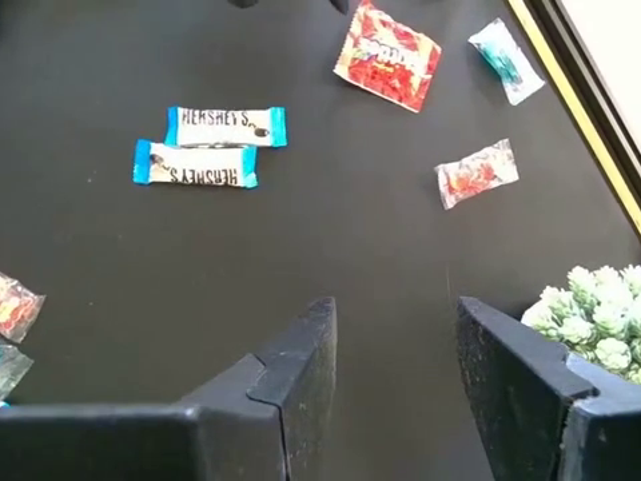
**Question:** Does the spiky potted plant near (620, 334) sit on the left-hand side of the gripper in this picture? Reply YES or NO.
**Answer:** NO

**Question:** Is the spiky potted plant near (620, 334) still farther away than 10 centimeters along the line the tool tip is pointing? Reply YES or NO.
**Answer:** YES

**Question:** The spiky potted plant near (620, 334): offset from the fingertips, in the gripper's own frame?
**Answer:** right 16.6 centimeters / down 10.8 centimeters / forward 15.7 centimeters

